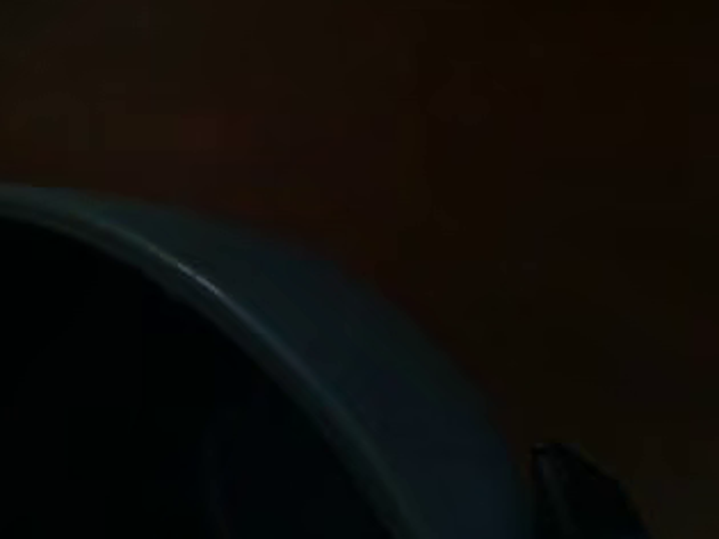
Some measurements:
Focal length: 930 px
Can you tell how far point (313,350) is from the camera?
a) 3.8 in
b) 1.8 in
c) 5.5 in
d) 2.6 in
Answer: d
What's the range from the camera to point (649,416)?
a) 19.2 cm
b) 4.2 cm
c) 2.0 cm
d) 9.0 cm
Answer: a
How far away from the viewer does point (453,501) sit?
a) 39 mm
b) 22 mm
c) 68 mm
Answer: c
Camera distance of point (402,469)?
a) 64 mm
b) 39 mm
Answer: a
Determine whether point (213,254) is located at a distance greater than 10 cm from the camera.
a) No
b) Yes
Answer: a
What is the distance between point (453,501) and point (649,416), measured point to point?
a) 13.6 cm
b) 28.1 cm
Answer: a
